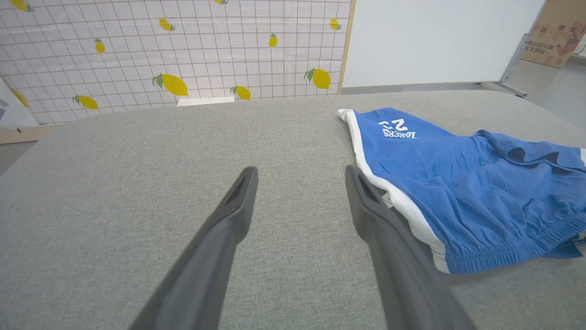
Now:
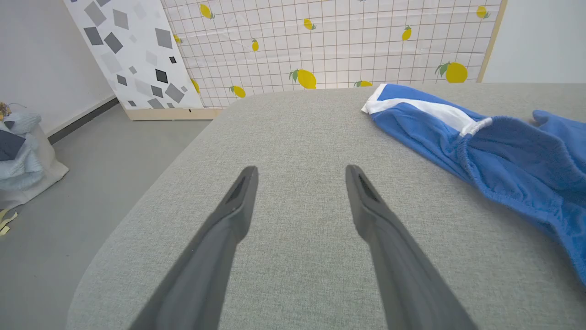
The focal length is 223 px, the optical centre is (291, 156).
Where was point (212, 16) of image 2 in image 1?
[30, 9]
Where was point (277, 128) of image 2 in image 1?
[91, 174]
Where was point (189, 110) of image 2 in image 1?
[18, 129]
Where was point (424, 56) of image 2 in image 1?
[292, 62]
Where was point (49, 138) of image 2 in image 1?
out of view
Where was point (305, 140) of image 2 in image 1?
[123, 191]
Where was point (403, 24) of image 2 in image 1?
[267, 31]
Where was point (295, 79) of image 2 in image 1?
[160, 85]
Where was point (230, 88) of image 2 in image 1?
[74, 98]
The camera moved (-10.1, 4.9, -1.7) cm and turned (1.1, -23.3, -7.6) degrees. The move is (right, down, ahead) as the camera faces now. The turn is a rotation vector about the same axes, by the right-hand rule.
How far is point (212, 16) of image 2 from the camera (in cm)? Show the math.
In image 1: (30, 9)
Lens distortion: too large to triangulate
Estimated depth ~ 88.5 cm
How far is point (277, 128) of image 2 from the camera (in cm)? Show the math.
In image 1: (91, 174)
Lens distortion: too large to triangulate
Estimated depth ~ 36.3 cm
